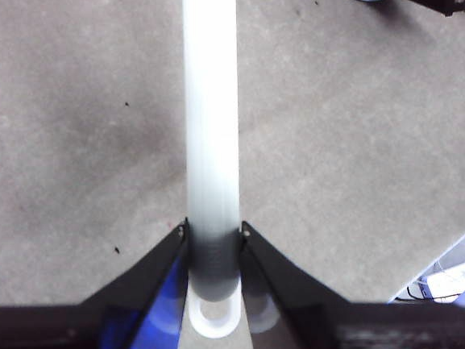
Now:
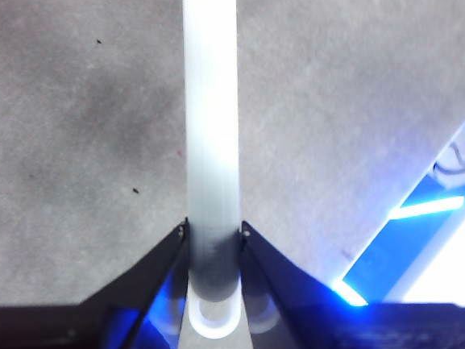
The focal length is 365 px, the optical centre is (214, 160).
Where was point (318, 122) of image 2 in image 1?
[300, 232]
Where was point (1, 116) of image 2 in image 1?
[12, 143]
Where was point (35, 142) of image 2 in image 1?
[37, 176]
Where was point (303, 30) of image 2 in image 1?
[305, 148]
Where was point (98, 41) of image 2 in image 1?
[126, 103]
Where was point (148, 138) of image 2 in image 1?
[144, 203]
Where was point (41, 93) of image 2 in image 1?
[58, 133]
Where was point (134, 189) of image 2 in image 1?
[116, 248]
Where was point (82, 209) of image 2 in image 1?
[59, 254]
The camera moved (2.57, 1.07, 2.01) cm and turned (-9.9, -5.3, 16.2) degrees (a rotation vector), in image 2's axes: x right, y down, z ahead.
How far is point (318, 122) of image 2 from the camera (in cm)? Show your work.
Match in image 1: (300, 232)
Lens distortion: small
Without the rotation = (300, 232) rotated by (9.9, 5.3, -16.2) degrees = (343, 138)
Parallax in x = 343 - 318 = 25 px
Pixels from centre = 343 - 214 = 129 px
Depth = (focal length * move right - pixels from centre * move ahead) / parallax = (365 * 2.57 - 129 * 2.01) / 25 = (938.05 - 259.29) / 25 = 678.76 / 25 = 27.2 cm
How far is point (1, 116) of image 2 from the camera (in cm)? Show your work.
Match in image 1: (12, 143)
Lens distortion: small
Without the rotation = (12, 143) rotated by (9.9, 5.3, -16.2) degrees = (47, 133)
Parallax in x = 47 - 1 = 46 px
Pixels from centre = 47 - 214 = -167 px
Depth = (focal length * move right - pixels from centre * move ahead) / parallax = (365 * 2.57 - (-167) * 2.01) / 46 = (938.05 - (-335.67)) / 46 = 1273.72 / 46 = 27.7 cm
